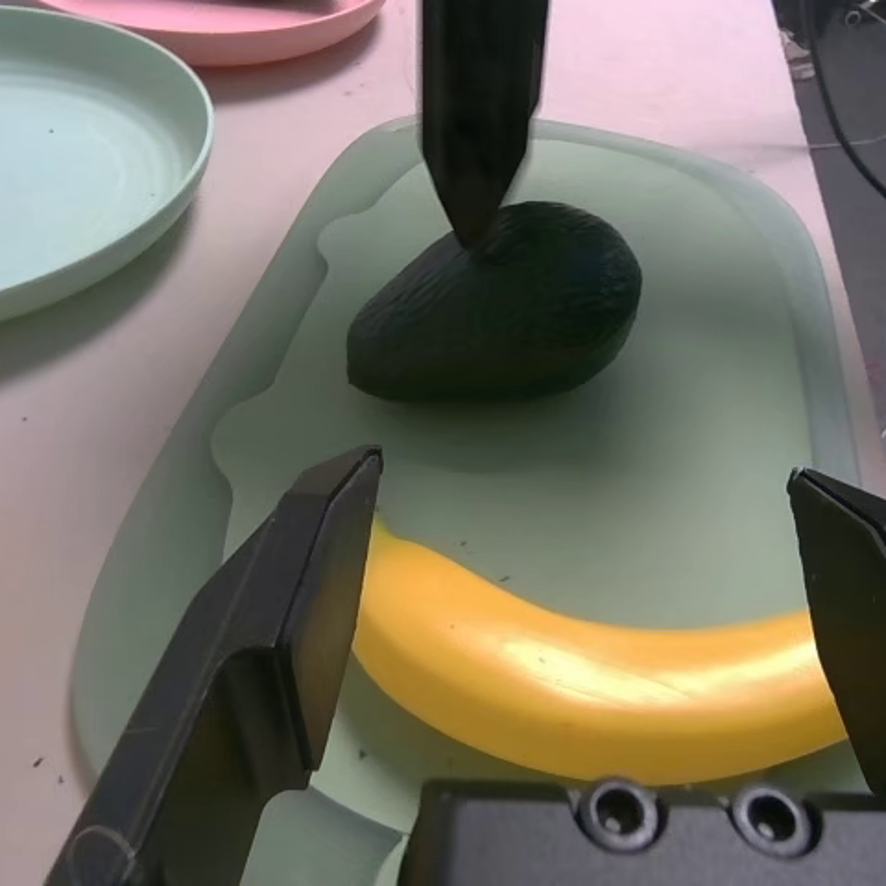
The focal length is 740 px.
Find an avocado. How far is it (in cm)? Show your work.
Position in the image: (515, 318)
Endpoints: (366, 302), (637, 302)
Apparent size = 637 - 366 = 271 px
Physical size ≈ 8.4 cm
Depth = focal length · physical size / apparent size = 740 · 8.4 / 271 = 22.9 cm
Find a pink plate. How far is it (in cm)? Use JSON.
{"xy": [207, 32], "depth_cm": 33.3}
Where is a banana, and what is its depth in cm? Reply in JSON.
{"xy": [565, 696], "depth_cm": 16.7}
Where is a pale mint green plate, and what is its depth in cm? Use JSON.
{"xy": [72, 128], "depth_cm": 31.0}
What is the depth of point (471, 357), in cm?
21.5
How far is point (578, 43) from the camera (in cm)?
42.8
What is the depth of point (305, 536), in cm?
9.4
